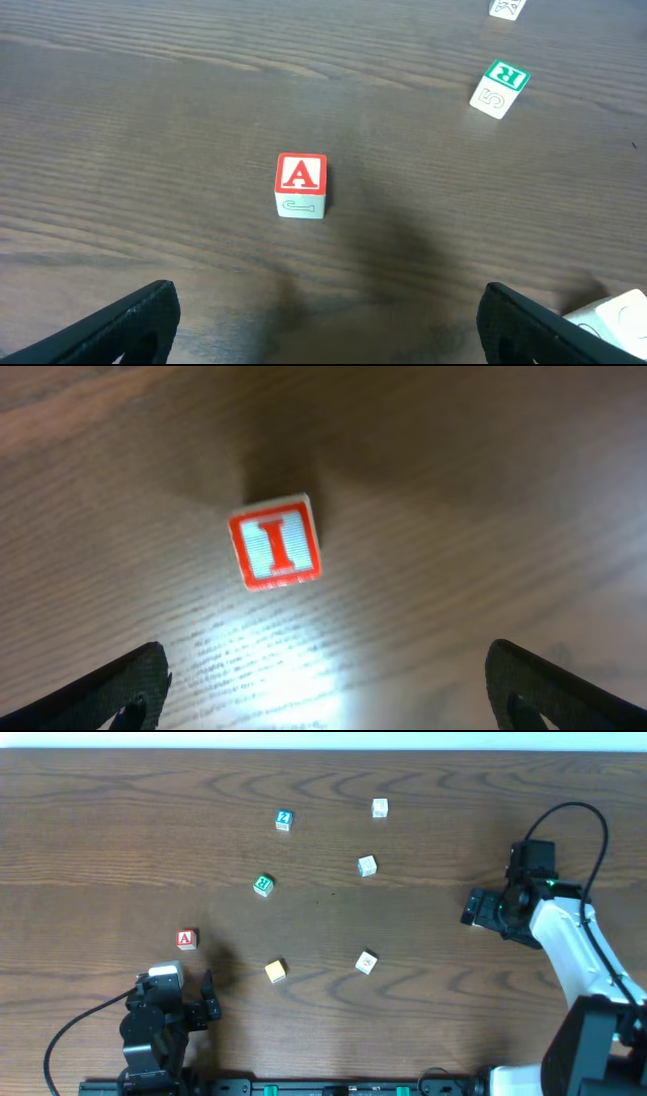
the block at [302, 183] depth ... 0.194 metres
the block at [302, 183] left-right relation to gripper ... left
